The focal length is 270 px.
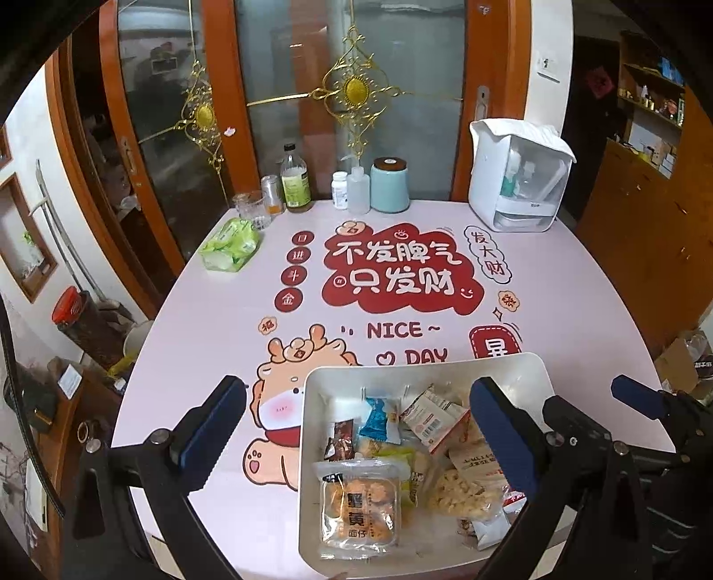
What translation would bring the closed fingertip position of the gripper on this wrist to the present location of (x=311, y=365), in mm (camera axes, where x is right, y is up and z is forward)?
(-68, -64, 289)

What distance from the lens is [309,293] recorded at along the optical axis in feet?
1.721

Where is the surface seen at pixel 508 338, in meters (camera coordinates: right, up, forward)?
(0.277, -0.066, 0.436)

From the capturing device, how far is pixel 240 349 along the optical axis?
44.2cm

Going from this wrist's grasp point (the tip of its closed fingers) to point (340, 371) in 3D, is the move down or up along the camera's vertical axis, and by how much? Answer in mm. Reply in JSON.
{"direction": "down", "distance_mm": 48}

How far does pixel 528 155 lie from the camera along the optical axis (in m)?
0.512

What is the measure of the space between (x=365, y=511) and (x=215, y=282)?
0.533 meters

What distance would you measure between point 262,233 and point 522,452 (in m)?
0.717

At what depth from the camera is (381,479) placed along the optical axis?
0.776ft

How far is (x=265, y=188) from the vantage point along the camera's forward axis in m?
0.678

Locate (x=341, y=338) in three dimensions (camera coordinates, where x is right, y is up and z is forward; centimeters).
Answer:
(-2.2, -6.0, 45.3)

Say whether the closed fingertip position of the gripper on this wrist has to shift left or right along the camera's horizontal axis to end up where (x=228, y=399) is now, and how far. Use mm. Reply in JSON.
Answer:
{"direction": "left", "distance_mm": 49}

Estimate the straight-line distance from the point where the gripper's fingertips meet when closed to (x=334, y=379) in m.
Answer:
0.216

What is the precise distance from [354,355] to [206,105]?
2.670ft

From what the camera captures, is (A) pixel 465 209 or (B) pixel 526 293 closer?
(B) pixel 526 293

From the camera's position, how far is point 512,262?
578mm

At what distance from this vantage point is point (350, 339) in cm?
45.1

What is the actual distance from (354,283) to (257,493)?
1.335 ft

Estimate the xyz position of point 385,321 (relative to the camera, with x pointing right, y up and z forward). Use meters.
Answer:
(0.054, -0.033, 0.474)

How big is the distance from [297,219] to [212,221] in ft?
1.382

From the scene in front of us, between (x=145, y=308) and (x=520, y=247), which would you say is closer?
(x=520, y=247)

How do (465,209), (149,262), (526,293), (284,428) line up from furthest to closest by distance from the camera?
(149,262) → (465,209) → (526,293) → (284,428)

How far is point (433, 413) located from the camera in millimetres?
312

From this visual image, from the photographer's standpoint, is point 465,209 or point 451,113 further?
point 465,209

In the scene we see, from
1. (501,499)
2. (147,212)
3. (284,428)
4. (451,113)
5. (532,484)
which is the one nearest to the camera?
(532,484)

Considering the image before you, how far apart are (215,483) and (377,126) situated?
0.869 m

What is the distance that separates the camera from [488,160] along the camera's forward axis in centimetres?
55.7
